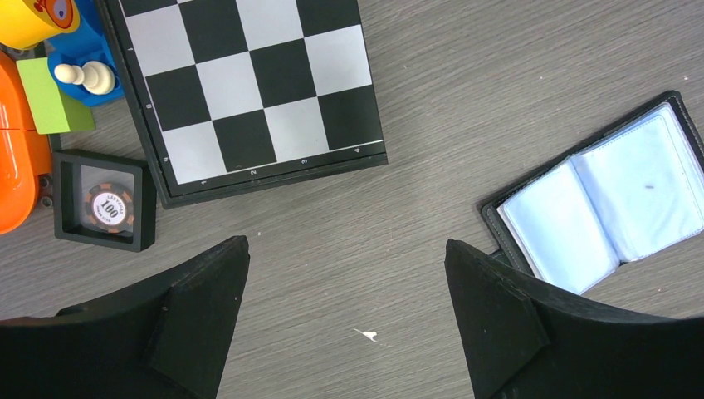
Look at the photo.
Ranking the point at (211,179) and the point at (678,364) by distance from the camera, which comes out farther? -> the point at (211,179)
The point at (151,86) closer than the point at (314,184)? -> yes
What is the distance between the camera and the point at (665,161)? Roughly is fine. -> 25 cm
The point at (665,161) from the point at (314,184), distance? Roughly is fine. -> 26 cm
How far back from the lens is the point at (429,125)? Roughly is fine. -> 27 cm
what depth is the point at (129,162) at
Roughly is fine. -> 27 cm
